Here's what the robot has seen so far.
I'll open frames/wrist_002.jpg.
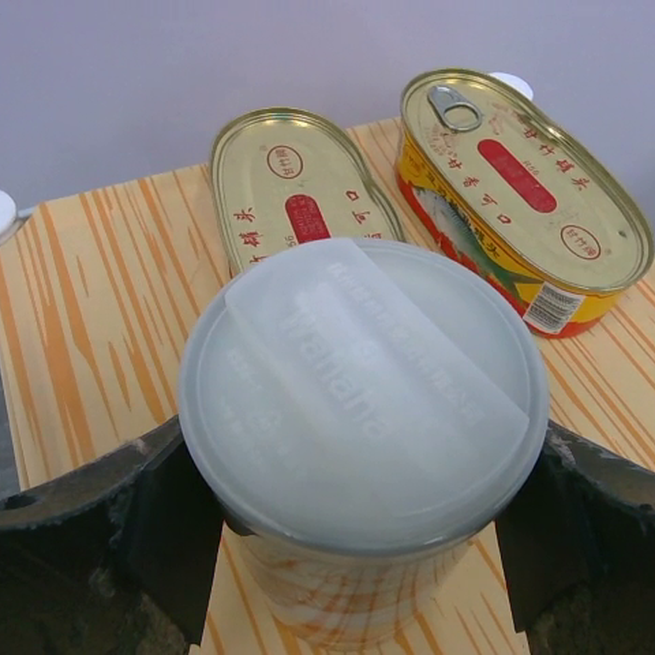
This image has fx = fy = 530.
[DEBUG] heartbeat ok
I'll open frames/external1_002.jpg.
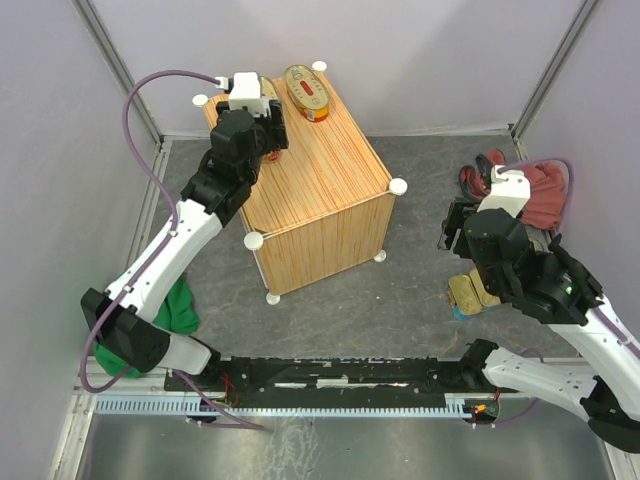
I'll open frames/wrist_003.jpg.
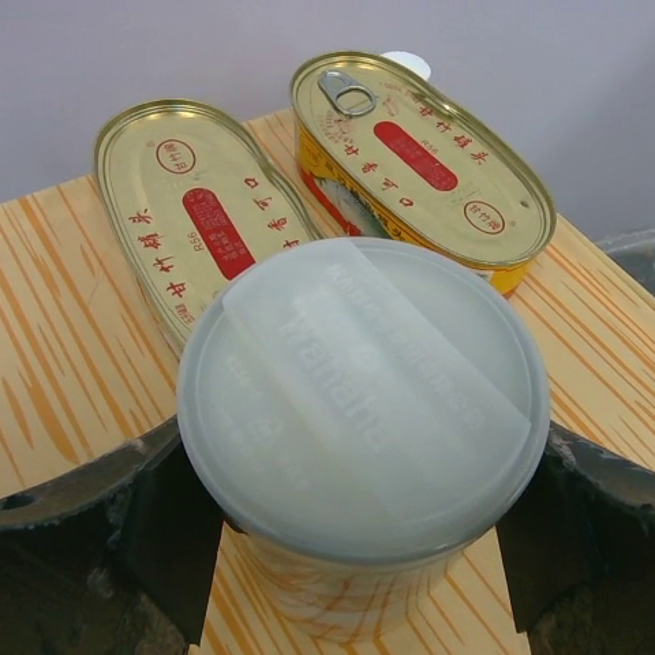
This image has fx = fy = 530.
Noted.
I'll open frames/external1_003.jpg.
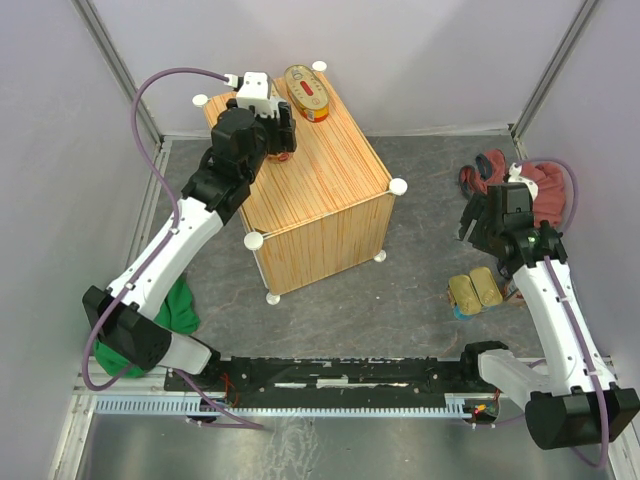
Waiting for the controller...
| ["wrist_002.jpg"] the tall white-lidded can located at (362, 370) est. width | 6 cm |
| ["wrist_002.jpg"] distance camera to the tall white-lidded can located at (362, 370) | 9 cm |
